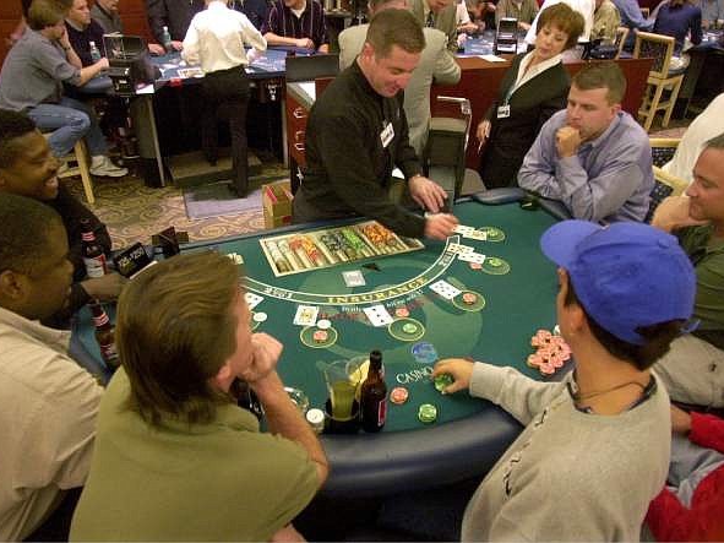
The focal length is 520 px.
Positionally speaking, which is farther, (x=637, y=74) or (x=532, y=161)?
(x=637, y=74)

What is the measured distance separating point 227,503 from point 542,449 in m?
0.66

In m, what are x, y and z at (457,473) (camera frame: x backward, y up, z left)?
(-1.50, -0.58, -0.27)

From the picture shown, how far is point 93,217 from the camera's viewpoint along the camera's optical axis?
254cm

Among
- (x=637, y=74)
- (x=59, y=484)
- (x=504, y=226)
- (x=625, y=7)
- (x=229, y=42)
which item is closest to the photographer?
(x=59, y=484)

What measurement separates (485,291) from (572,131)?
106 cm

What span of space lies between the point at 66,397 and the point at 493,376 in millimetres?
1163

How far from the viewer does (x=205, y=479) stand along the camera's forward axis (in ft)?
3.33

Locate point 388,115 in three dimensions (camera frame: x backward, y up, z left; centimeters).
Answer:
(-249, 74, -13)

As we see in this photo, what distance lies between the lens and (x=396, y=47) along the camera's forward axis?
2099 mm

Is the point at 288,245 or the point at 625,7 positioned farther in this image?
the point at 625,7

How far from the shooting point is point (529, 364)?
1.75 m

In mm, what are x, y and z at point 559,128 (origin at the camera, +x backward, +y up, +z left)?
(-2698, 741, -1019)

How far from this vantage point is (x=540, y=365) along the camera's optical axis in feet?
5.69

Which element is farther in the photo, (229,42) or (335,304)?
(229,42)

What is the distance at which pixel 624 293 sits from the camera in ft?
3.33

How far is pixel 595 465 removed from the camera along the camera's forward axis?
1.00 metres

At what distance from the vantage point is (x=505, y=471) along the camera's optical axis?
127cm

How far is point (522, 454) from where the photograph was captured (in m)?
1.21

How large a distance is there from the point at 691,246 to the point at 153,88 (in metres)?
3.94

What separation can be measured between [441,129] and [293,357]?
1.91 m

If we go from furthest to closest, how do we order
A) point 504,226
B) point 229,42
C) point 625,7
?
point 625,7, point 229,42, point 504,226

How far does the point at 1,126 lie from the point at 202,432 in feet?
5.80
